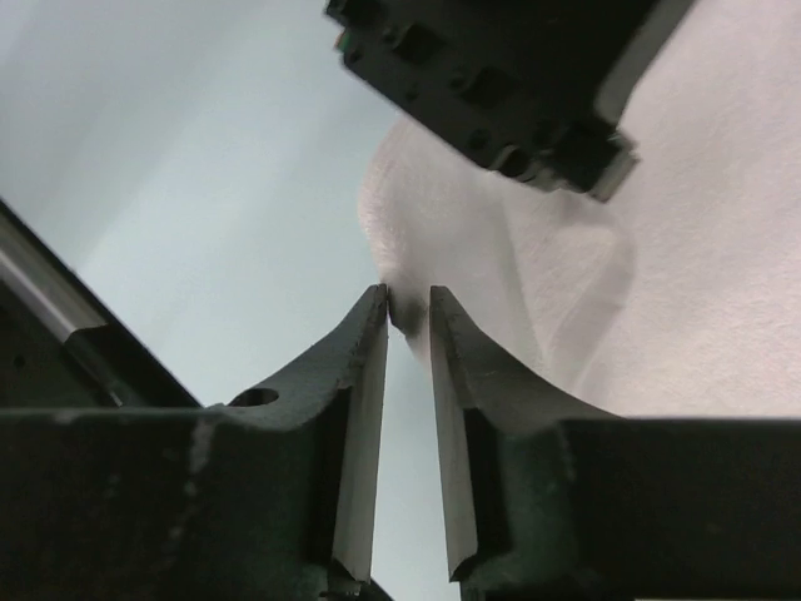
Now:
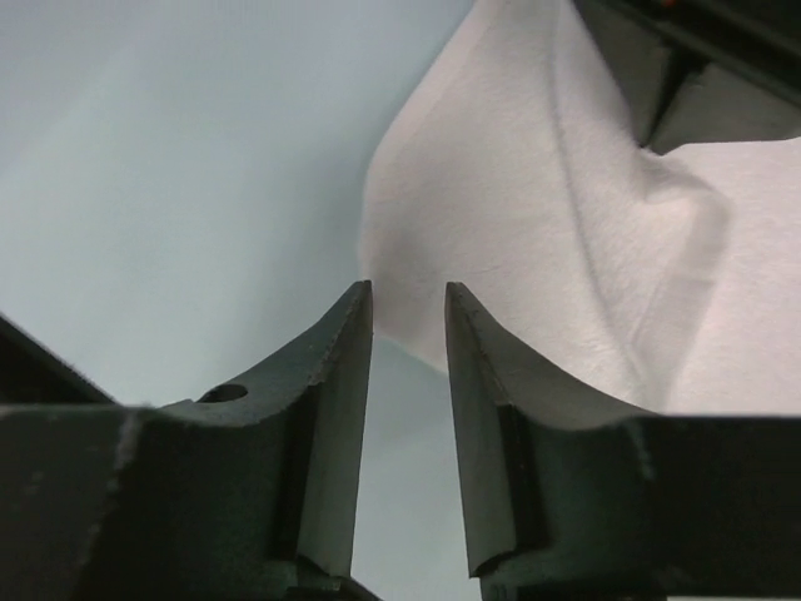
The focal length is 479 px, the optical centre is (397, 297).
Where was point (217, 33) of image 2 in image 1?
[250, 129]
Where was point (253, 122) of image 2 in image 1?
[273, 191]
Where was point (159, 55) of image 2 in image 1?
[213, 151]
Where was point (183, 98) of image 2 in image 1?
[228, 179]
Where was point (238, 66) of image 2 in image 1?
[264, 152]
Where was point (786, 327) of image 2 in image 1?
[742, 346]
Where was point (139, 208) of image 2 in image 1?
[199, 260]
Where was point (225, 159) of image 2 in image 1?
[254, 221]
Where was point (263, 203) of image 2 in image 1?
[279, 252]
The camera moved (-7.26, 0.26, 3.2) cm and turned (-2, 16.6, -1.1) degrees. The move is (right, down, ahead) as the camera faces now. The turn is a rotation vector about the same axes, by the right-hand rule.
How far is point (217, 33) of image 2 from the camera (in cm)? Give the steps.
Same point in image 1: (250, 129)
Lens distortion: small
With the camera's turn undone = (250, 129) rotated by (2, -16.6, 1.1) degrees = (79, 78)
Parallax in x = 79 − 217 = -138 px
Pixels from centre = 79 − 397 = -318 px
Depth = (focal length × move right − pixels from centre × move ahead) ÷ parallax = (479 × (-7.26) − (-318) × 3.2) ÷ (-138) = (-3477.54 − (-1017.6)) ÷ (-138) = -2459.94 ÷ (-138) = 17.8 cm
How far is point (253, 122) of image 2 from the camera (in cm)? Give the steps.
Same point in image 1: (273, 191)
Lens distortion: small
With the camera's turn undone = (273, 191) rotated by (2, -16.6, 1.1) degrees = (109, 154)
Parallax in x = 109 − 253 = -144 px
Pixels from centre = 109 − 397 = -288 px
Depth = (focal length × move right − pixels from centre × move ahead) ÷ parallax = (479 × (-7.26) − (-288) × 3.2) ÷ (-144) = (-3477.54 − (-921.6)) ÷ (-144) = -2555.94 ÷ (-144) = 17.7 cm
